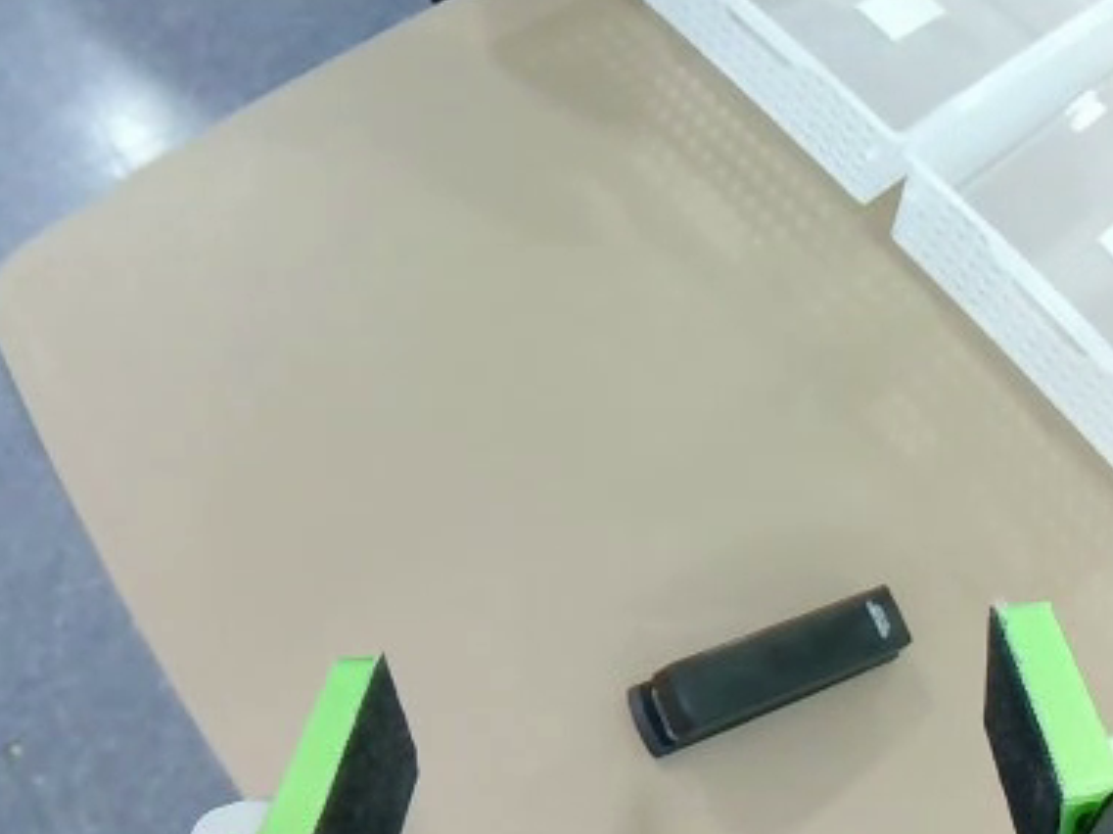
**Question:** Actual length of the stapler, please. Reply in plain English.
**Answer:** It comes to about 4.7 in.

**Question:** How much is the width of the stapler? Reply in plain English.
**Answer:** Probably around 1.3 in.

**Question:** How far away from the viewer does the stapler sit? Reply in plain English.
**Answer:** 16.3 in, roughly.

